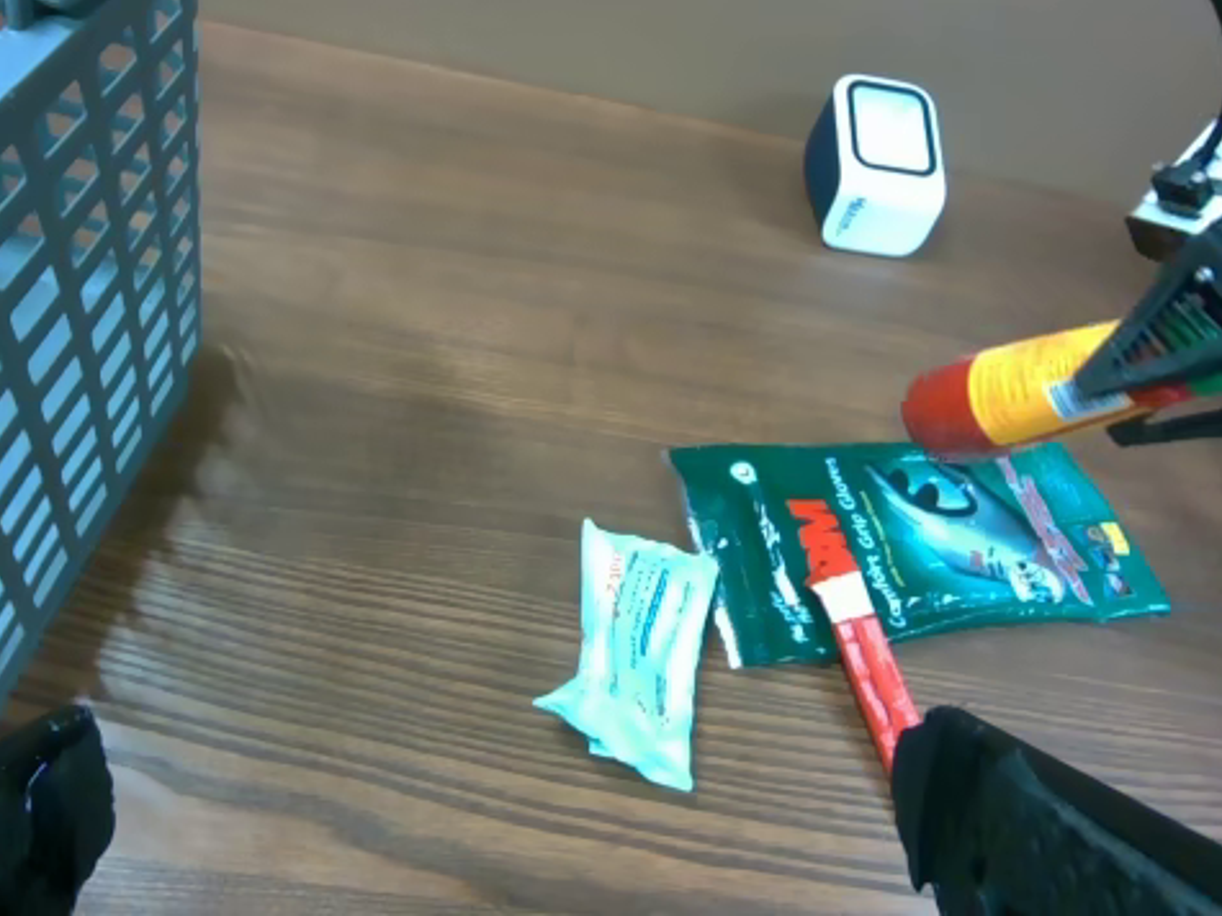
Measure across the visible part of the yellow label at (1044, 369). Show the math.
Actual size: about 4.8 cm
Opposite edges: (1036, 337), (1059, 429)
Size in the image = sqrt((1059 - 1036)^2 + (429 - 337)^2) = 95 px
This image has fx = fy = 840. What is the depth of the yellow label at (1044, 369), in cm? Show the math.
Depth = focal length * actual size / size in the image = 840 * 4.8 / 95 = 42.4 cm
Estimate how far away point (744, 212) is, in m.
0.681
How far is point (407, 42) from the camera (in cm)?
72.1
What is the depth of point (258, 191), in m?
0.595
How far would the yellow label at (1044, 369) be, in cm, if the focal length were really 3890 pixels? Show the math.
Depth = focal length * actual size / size in the image = 3890 * 4.8 / 95 = 196.5 cm
